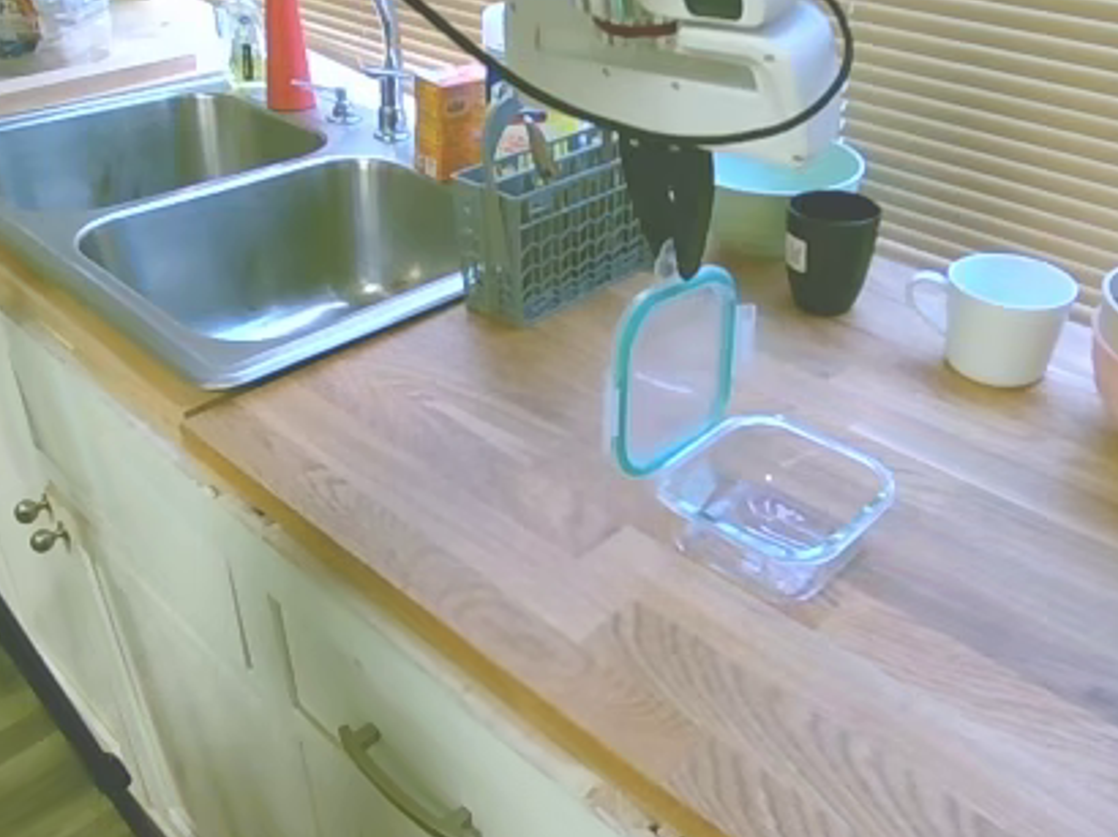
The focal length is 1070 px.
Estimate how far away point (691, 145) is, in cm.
58.6
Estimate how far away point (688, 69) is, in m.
0.55
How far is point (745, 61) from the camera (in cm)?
52.7
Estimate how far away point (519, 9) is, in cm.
59.5
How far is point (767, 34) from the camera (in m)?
0.50
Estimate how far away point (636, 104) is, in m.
0.58
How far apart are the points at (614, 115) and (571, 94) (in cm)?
3.0
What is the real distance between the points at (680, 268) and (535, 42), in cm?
15.6
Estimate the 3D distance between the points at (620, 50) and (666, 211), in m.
0.10
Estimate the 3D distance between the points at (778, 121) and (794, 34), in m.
0.05
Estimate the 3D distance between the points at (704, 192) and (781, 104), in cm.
10.2
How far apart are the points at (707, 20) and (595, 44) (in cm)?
8.7
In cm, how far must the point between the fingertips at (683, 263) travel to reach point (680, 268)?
1.2
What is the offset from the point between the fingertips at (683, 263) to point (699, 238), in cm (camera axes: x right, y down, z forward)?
0.8, -1.3, -1.9
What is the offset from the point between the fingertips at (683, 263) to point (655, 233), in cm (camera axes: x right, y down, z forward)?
-1.7, -1.7, -1.6
